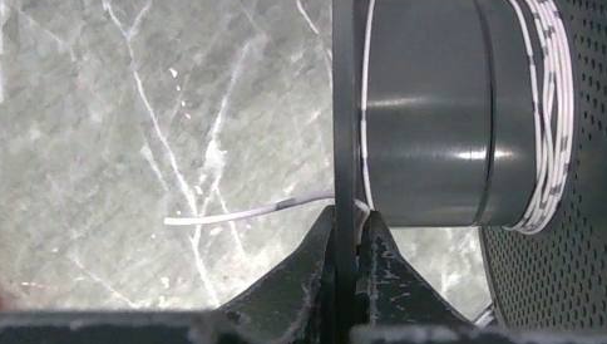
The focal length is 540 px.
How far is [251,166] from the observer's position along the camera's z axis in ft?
1.33

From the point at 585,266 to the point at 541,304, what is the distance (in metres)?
0.03

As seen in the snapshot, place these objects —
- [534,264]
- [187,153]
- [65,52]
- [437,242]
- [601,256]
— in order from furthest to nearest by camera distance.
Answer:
[437,242] > [187,153] > [65,52] > [534,264] > [601,256]

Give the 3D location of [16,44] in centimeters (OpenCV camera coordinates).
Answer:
(-17.2, -7.8, 35.2)

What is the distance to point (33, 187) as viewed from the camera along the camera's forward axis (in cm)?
36.7

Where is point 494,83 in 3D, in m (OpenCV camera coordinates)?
(0.051, -0.024, 0.140)

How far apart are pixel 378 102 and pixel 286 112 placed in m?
0.27

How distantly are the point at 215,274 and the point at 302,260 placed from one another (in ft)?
1.04

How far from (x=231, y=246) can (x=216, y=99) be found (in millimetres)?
107

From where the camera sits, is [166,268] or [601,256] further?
[166,268]

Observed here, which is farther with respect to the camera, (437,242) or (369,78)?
(437,242)

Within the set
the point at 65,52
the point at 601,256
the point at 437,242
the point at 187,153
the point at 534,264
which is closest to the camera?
the point at 601,256

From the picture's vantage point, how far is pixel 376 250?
4.27 inches

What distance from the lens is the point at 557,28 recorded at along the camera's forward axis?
141 mm

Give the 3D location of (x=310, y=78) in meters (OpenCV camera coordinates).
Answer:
(0.006, -0.070, 0.407)

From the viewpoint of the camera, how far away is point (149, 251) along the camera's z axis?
1.291 ft

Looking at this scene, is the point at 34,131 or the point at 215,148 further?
the point at 215,148

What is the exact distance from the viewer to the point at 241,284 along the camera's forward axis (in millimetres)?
415

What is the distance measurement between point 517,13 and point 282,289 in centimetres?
10.4

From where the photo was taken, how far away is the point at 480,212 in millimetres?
163

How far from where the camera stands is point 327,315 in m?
0.08

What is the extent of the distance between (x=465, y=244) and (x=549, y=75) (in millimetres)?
350

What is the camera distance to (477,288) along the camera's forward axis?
1.571 feet
